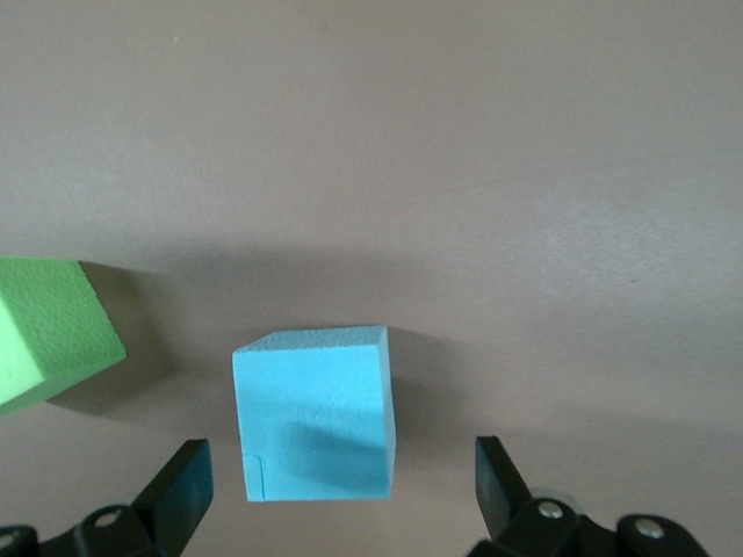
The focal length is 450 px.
Drawing a vertical line through the light blue block at (314,389), how many of the green cube at (58,335) and the light blue block at (314,389) lie strictly to its left in the picture: one or none?
one
Consider two statements: the light blue block at (314,389) is to the right of the green cube at (58,335), and the light blue block at (314,389) is to the left of the green cube at (58,335). Which statement fails, the second claim or the first claim?
the second claim
